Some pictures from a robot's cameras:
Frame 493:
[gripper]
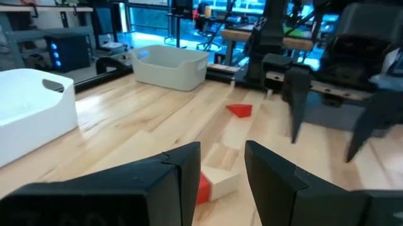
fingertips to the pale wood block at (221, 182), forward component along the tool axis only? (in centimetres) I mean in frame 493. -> 10.0
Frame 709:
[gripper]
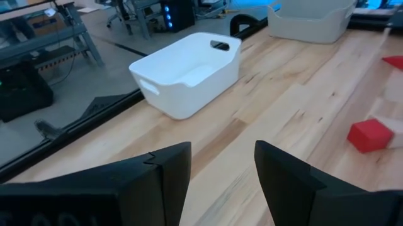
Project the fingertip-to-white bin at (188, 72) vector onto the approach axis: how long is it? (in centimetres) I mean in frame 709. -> 40.9
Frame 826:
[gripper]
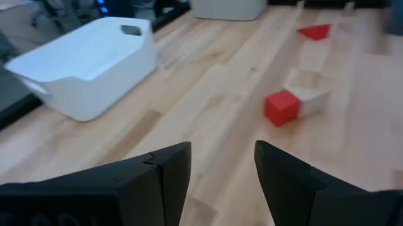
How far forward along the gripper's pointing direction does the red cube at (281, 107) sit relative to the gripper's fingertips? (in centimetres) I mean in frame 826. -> 13.0
